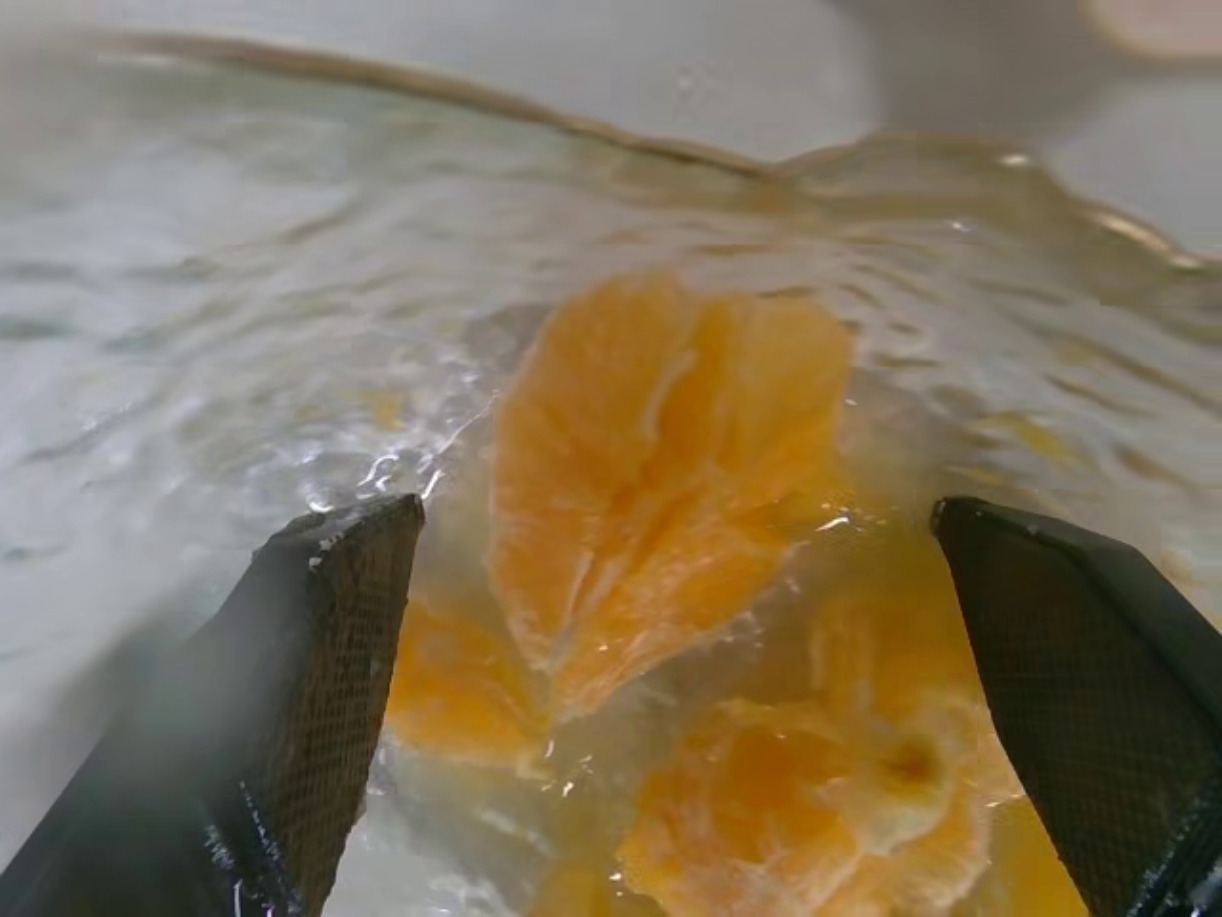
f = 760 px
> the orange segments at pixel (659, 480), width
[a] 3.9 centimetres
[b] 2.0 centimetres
a
